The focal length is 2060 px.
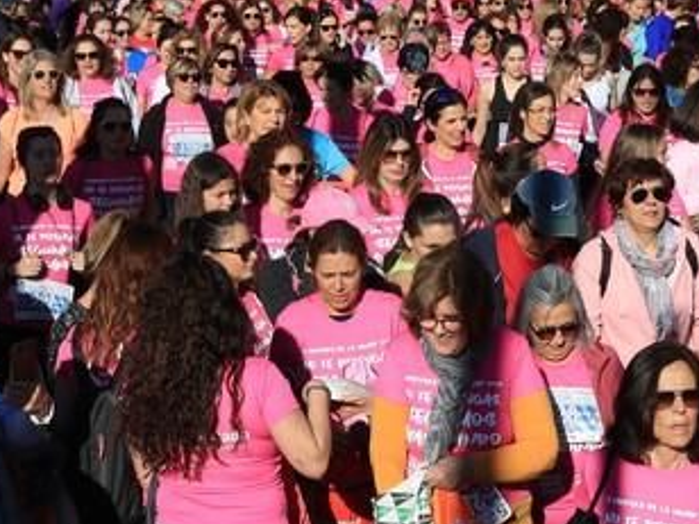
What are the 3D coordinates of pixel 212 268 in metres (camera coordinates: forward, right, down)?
(5.21, -0.34, 0.02)

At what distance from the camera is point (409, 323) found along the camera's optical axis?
17.9 ft

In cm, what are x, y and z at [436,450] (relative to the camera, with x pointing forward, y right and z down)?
(532, 23, 49)

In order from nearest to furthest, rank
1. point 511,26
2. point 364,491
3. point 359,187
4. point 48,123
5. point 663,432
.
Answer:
1. point 663,432
2. point 364,491
3. point 359,187
4. point 48,123
5. point 511,26

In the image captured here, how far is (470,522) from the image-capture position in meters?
5.27

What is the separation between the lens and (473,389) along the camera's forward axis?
533 cm

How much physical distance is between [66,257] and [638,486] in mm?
3670

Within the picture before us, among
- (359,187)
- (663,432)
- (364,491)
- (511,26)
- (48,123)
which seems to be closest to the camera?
(663,432)

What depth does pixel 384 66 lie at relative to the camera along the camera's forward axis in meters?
14.8

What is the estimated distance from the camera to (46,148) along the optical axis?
8.32 meters

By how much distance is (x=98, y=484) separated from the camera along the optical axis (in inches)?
222

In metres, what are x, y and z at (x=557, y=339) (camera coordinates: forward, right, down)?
(5.61, 0.57, 0.21)

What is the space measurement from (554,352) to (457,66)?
844 cm

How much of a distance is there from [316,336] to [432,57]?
26.9ft

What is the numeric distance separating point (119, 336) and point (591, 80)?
7316 millimetres

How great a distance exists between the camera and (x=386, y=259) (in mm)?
7728

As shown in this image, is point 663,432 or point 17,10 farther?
point 17,10

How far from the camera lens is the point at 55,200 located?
26.7ft

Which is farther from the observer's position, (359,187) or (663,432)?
(359,187)

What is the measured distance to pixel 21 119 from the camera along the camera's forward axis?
961cm

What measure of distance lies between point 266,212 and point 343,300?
2.02m

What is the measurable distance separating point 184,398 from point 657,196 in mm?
2311
